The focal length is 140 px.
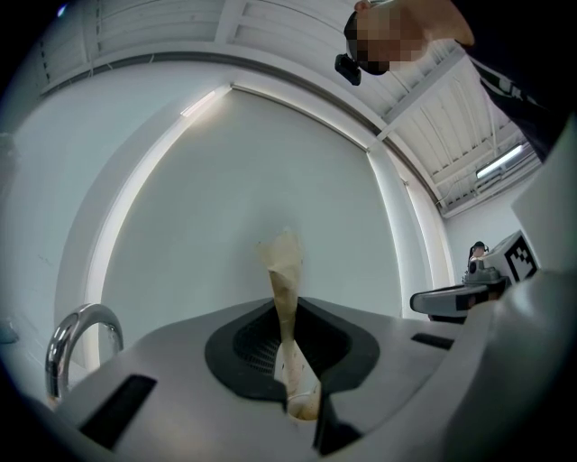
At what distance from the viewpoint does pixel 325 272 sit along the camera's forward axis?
0.545 m

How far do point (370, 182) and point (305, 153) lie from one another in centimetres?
68.4

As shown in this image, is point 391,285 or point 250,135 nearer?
point 250,135

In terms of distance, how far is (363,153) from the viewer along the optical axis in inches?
52.57

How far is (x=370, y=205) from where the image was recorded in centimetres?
91.6

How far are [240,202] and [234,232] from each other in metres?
0.123

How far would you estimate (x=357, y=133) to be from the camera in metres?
1.215

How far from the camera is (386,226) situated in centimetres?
92.5

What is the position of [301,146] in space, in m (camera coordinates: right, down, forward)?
(0.088, -0.559, 0.816)

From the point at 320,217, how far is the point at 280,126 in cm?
71.9

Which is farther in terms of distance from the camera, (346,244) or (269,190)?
(346,244)

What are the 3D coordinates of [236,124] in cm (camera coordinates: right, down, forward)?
(-30.2, -62.3, 65.3)

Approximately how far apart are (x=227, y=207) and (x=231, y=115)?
685mm

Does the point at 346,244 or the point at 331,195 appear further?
the point at 331,195

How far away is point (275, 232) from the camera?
0.513 m

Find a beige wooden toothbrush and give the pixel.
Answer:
[286, 311]

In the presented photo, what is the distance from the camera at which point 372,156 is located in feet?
4.277

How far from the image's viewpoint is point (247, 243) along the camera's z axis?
45.4 cm
